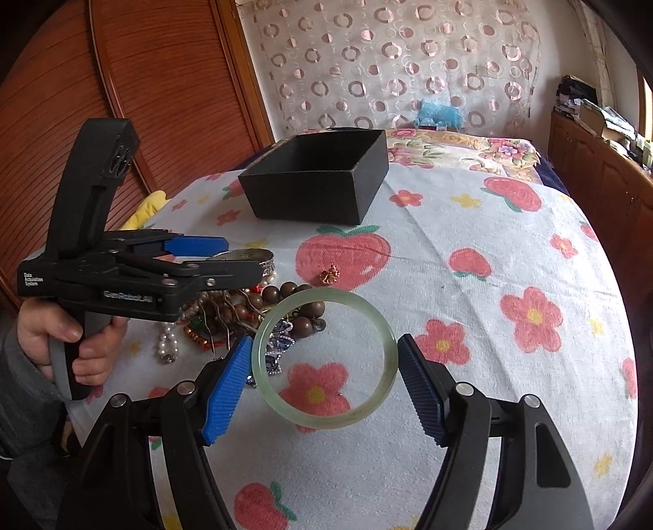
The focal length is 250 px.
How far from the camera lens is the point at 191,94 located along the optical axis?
79.2 cm

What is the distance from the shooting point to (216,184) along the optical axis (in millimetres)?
406

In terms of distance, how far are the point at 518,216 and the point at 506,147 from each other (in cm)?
112.8

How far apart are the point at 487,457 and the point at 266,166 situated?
0.329 meters

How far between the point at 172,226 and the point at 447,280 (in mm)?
372

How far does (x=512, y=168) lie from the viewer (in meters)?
0.785

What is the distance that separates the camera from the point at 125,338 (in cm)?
19.2

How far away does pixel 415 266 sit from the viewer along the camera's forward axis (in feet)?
0.596

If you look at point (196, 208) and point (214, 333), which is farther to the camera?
point (196, 208)

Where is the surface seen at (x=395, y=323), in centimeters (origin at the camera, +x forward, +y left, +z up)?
(15.4, -4.5, -3.1)

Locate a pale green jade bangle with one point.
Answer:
(327, 420)

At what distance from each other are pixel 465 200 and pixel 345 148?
15.9 cm

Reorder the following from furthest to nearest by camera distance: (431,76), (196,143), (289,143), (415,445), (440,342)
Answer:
(431,76), (196,143), (289,143), (440,342), (415,445)

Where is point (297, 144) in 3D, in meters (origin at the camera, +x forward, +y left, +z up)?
(0.310, 0.038, 0.178)

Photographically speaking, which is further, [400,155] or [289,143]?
[400,155]

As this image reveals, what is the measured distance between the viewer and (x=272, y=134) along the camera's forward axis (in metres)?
2.135

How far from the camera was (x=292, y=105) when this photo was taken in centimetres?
187.0

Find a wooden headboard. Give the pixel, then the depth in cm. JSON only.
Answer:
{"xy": [163, 102], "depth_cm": 68.6}

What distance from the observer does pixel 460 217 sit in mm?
210
